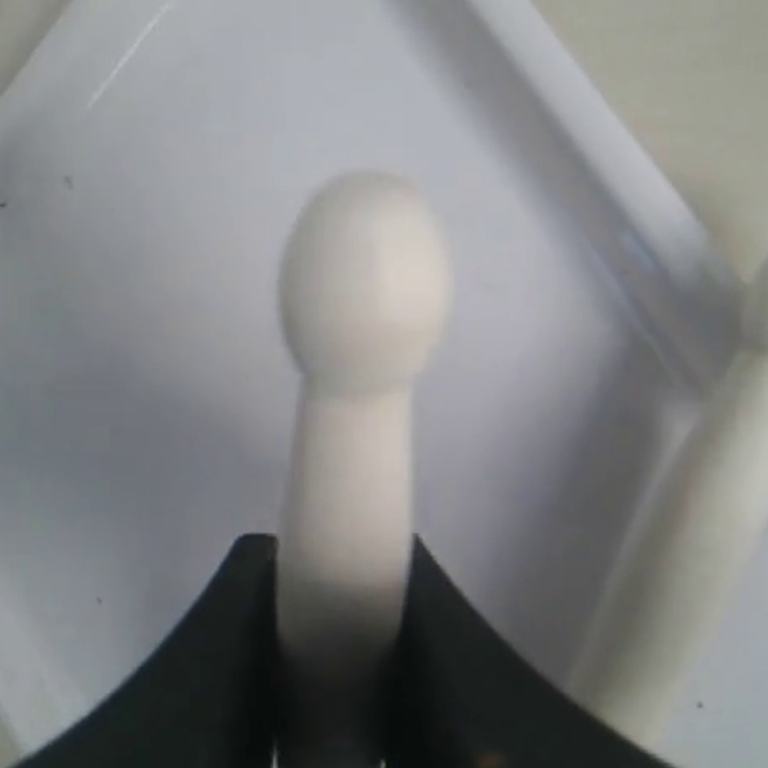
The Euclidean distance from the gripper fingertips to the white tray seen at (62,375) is 102 millimetres.
